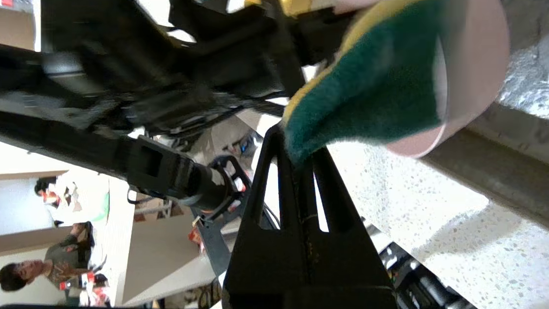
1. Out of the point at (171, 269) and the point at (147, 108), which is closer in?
The point at (147, 108)
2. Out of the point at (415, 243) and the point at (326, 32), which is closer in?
The point at (326, 32)
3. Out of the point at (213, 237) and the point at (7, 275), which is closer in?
The point at (213, 237)
